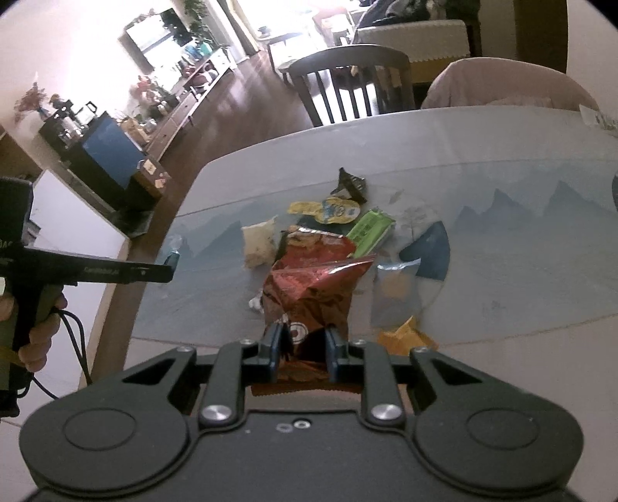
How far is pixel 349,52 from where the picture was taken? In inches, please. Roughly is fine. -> 31 in
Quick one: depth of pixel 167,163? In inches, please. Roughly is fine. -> 102 in
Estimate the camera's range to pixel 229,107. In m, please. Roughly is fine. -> 2.90 m
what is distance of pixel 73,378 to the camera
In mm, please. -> 1363 mm
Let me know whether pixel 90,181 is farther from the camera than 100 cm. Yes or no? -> yes
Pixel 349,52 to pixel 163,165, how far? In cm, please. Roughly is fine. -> 237 cm
